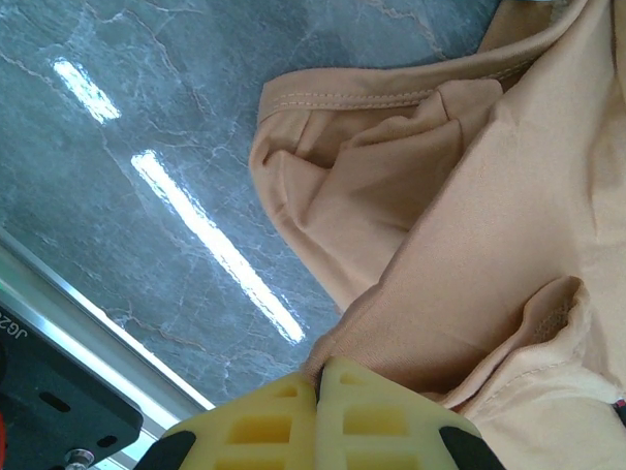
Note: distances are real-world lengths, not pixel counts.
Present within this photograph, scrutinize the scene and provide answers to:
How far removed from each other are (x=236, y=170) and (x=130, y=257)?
5.8 centimetres

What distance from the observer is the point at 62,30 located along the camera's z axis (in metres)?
0.13

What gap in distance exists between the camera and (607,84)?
14.9 centimetres

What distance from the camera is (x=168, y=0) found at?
0.13m

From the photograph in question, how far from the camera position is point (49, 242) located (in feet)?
0.53

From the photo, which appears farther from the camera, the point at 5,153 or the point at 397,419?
the point at 5,153

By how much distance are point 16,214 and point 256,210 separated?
3.60 inches

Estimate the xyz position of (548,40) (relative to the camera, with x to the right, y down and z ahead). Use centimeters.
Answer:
(8.1, -6.7, 13.8)

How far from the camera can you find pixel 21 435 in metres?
0.19

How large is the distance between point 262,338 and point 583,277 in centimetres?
14.9

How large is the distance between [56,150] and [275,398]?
0.13m

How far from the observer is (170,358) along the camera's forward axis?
19.5cm

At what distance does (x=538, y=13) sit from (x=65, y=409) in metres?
0.26

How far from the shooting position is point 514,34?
142 millimetres

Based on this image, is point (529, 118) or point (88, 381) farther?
point (88, 381)

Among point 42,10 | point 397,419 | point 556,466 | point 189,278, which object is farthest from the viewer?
point 556,466

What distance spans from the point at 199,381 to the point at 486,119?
0.577 ft

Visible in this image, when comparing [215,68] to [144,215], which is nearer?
[215,68]

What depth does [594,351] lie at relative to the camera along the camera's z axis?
203 mm

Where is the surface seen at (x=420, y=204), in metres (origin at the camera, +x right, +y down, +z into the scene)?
(0.040, -0.012, 0.151)

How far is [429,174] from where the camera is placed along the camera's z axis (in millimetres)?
149

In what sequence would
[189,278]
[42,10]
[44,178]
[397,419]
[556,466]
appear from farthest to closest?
[556,466], [189,278], [44,178], [42,10], [397,419]

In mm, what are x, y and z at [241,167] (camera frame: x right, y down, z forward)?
(-27, -26, 156)
